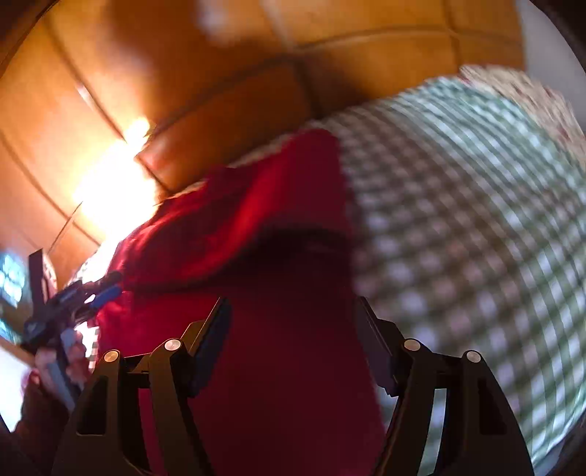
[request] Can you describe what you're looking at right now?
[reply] I see a dark red cloth, partly bunched up, on a green and white checked cloth beside a glossy brown padded surface, with black gripper fingers at the bottom and part of another gripper-like device at the left edge.
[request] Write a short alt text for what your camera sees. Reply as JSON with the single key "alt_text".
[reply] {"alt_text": "Dark gripper fingers in front of a rumpled dark red cloth lying on a green and white checked cloth, with a shiny brown padded surface behind."}
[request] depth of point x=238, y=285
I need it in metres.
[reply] Approximately 0.21 metres.
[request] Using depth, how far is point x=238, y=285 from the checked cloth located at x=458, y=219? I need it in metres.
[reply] Approximately 0.22 metres.
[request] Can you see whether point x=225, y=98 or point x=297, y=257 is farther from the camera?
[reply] Point x=225, y=98.
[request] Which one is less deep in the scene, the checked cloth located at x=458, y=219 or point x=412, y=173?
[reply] The checked cloth located at x=458, y=219.
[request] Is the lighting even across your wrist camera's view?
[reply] No, there is a bright glare on the left, while the red cloth has dark, shadowed areas.
